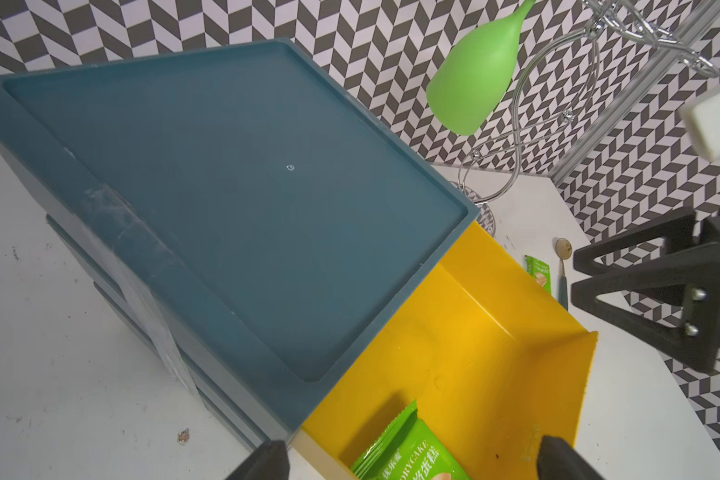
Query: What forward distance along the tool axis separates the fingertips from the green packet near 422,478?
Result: 6.3 centimetres
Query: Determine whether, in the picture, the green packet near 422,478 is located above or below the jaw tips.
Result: below
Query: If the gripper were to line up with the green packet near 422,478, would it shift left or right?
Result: right
